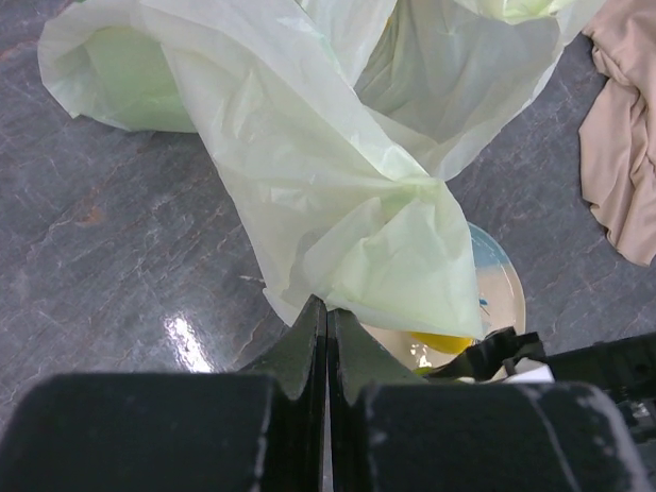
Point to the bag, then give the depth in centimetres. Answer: (x=337, y=183), 15.5 centimetres
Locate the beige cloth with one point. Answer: (x=624, y=151)
